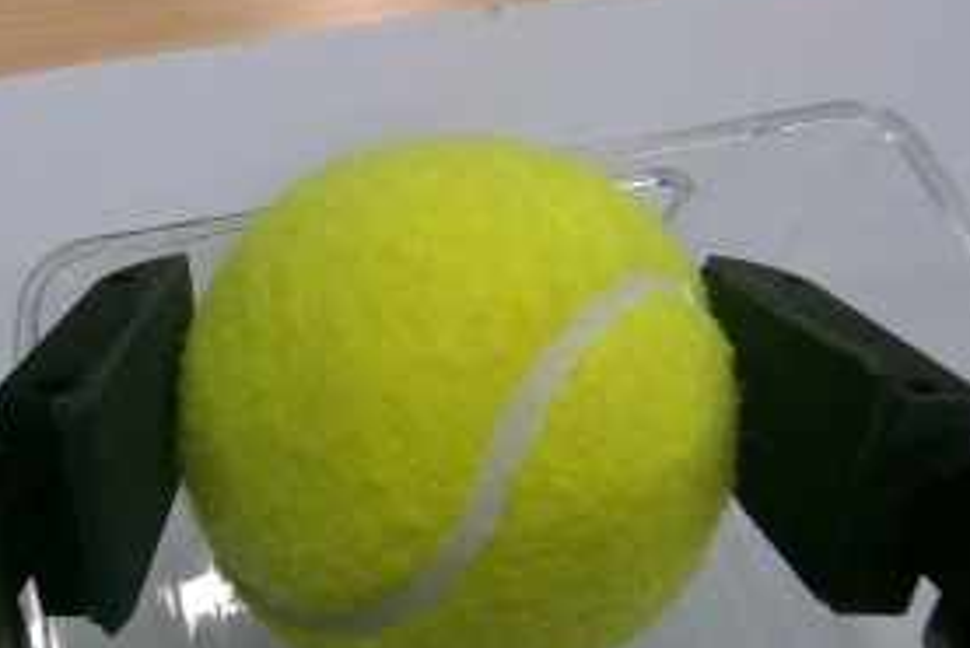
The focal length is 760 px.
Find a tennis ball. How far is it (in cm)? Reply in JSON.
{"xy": [460, 390], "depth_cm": 7.6}
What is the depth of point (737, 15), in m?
0.263
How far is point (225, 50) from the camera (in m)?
0.251
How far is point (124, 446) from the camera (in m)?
0.083
